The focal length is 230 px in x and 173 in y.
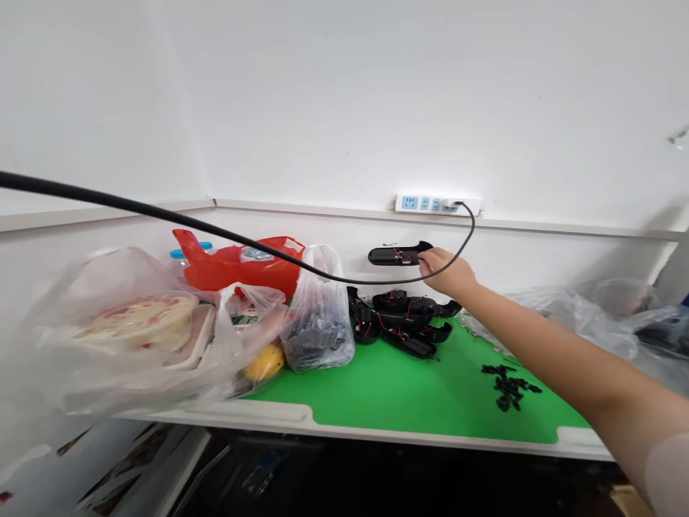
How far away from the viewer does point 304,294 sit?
433 mm

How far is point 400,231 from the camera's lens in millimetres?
545

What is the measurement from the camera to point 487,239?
1.804ft

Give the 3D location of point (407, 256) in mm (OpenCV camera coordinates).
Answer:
(136, -6, 467)

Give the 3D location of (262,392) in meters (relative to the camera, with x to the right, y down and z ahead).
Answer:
(-0.128, 0.287, 0.396)

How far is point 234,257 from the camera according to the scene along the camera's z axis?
0.54 meters

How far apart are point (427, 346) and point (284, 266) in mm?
367

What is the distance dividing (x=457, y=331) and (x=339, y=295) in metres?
0.33

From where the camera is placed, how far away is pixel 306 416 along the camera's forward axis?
355 millimetres

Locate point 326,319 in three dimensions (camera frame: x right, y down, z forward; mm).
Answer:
(-28, 148, 425)

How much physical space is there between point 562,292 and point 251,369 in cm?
68.9

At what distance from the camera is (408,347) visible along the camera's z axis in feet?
1.45

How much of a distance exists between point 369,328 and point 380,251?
9.35 inches

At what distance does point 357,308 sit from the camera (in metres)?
0.59

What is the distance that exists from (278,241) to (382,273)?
29.2cm

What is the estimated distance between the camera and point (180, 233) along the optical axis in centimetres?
38.6

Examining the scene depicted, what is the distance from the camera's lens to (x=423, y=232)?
0.53 m
